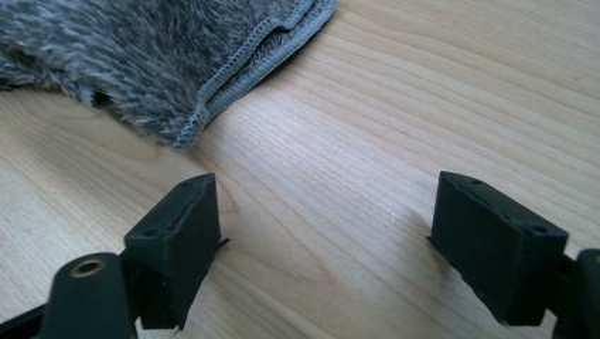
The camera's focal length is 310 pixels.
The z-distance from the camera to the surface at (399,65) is 15 centimetres.
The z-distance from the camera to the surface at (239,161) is 12 centimetres.
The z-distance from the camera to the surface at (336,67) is 15 centimetres.
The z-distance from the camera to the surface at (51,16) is 8 centimetres.
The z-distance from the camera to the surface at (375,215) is 11 centimetres.
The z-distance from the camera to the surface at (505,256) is 6 centimetres.
